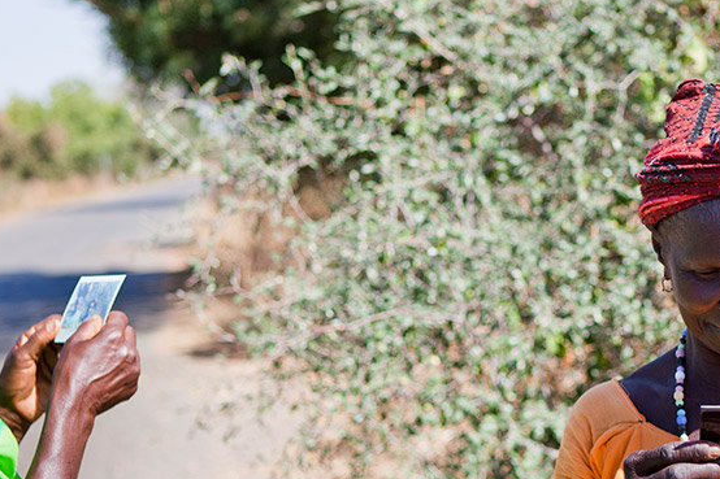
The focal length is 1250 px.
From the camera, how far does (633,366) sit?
3.45m

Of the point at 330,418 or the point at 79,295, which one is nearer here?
the point at 79,295

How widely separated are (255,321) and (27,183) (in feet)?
127

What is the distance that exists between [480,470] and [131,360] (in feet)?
4.78

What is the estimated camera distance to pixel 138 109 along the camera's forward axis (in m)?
4.18

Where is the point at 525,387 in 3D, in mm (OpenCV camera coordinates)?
(466, 416, 3462)

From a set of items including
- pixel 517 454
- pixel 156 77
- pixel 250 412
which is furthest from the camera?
pixel 156 77

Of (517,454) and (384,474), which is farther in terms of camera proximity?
(384,474)

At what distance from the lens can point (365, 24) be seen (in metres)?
3.87

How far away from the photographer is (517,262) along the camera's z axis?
3352mm

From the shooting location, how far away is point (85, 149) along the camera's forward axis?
49030mm

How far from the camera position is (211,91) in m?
4.00

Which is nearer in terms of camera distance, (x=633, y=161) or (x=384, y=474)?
(x=633, y=161)

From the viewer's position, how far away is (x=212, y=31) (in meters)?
11.3

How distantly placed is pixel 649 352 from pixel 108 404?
1846 mm

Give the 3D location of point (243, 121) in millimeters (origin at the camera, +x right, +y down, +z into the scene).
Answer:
(-352, -359, 3882)

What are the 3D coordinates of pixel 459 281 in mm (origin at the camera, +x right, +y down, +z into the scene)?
(265, 111, 3300)

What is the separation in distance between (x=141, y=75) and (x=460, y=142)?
10.1 meters

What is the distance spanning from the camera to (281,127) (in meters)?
3.96

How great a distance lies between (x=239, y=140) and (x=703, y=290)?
2.56 metres

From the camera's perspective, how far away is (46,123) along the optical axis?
48.2 m

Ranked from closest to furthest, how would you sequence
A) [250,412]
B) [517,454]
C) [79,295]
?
1. [79,295]
2. [517,454]
3. [250,412]

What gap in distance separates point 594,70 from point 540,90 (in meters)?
0.17
